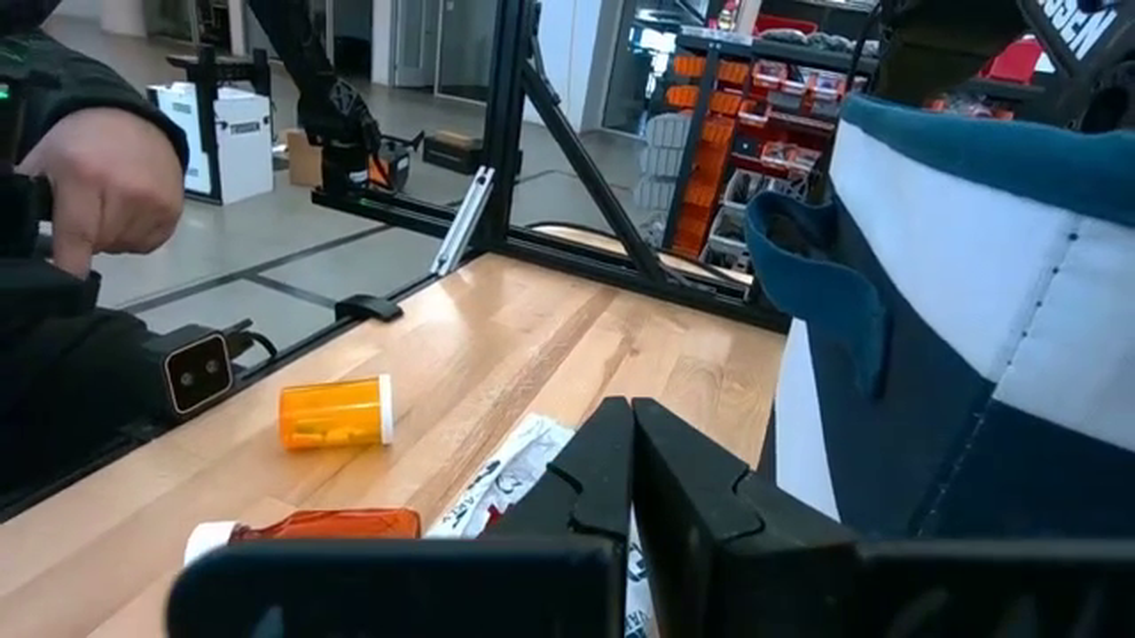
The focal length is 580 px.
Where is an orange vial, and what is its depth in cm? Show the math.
Position in the image: (337, 415)
Endpoints: (279, 415), (391, 409)
Size in pixels = sqrt((391 - 279)**2 + (415 - 409)**2) = 112 px
Real size ~ 6.6 cm
Distance = focal length * real size / size in pixels = 580 * 6.6 / 112 = 34.2 cm
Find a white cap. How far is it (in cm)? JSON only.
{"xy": [383, 378], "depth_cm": 38.0}
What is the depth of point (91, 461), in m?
0.33
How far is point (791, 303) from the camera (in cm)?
18.4
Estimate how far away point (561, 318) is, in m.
0.59
